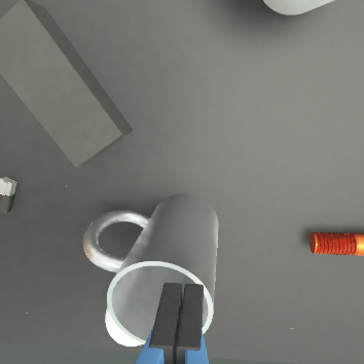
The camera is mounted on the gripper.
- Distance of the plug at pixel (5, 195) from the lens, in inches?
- About 11.0 in.
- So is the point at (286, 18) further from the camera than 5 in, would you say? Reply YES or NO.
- YES.
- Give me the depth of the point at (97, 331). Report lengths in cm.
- About 33.4 cm.
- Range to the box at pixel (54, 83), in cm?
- About 21.9 cm.
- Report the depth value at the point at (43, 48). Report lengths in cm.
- About 21.3 cm.
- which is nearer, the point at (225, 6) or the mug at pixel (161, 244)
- The mug at pixel (161, 244).
